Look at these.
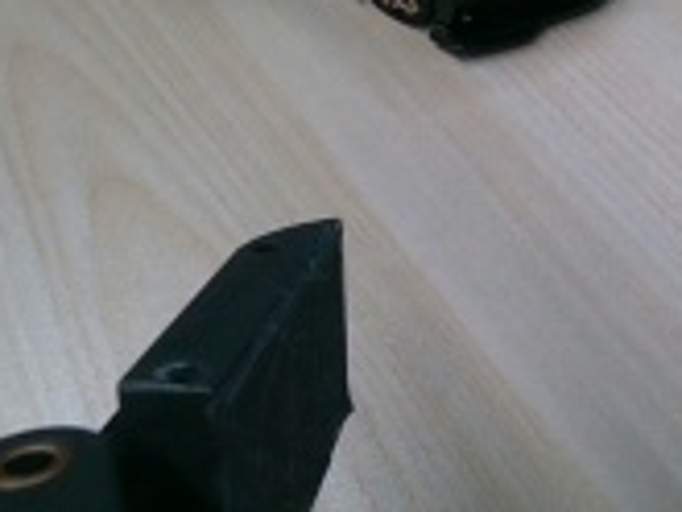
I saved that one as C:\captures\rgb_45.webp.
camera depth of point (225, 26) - 7.6 inches
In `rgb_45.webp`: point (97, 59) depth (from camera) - 7.6 inches
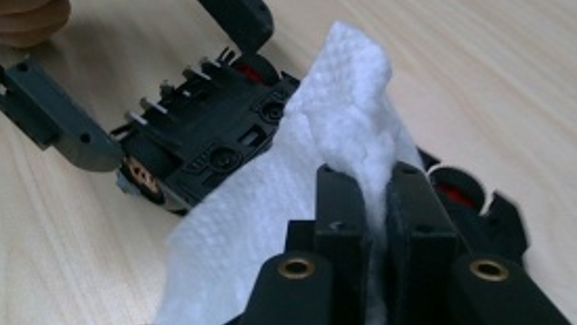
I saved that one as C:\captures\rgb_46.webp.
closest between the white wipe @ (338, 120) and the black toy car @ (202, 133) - The white wipe
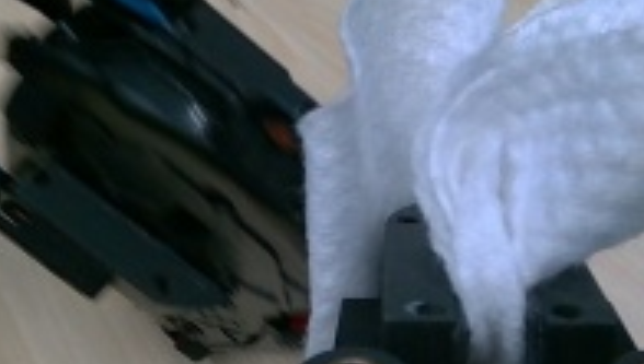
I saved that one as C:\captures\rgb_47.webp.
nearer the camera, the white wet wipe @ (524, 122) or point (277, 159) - The white wet wipe @ (524, 122)
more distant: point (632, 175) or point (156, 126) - Point (156, 126)
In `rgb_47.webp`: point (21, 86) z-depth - 5.8 inches
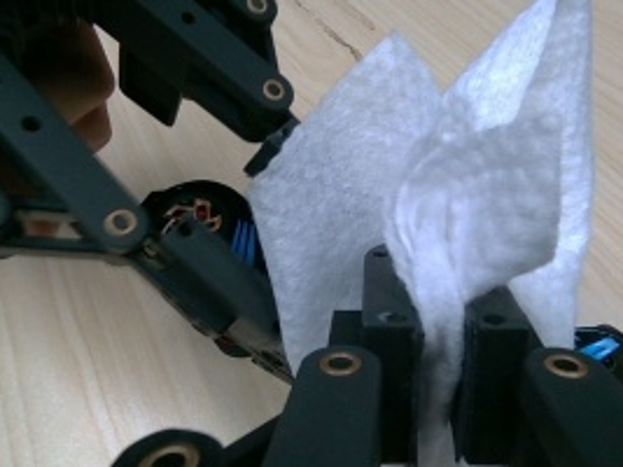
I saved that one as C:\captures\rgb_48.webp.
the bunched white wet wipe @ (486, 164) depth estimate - 3.2 inches
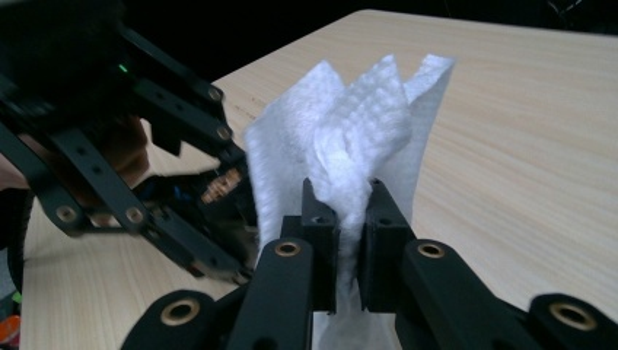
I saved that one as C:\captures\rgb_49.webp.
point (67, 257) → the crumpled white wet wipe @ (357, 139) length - 11.9 inches
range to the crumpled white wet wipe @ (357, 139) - 3.6 inches
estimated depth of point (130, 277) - 9.6 inches
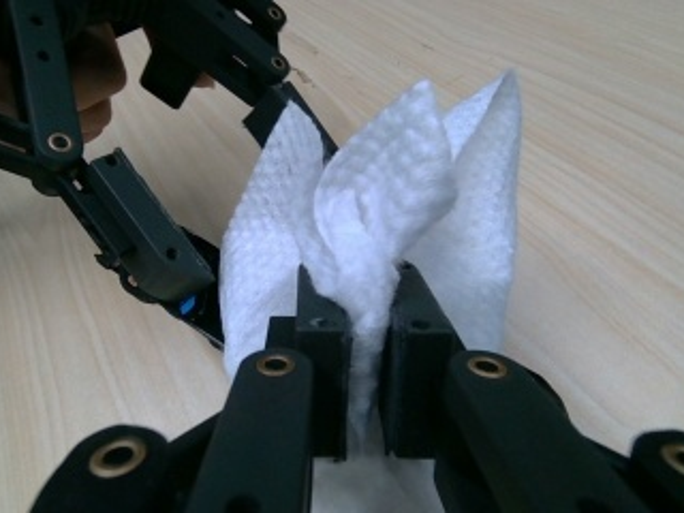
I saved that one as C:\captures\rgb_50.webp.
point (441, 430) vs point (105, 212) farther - Point (105, 212)
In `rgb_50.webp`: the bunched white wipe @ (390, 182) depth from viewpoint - 3.7 inches
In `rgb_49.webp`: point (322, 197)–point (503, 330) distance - 2.0 inches
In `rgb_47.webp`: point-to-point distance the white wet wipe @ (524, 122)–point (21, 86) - 4.0 inches
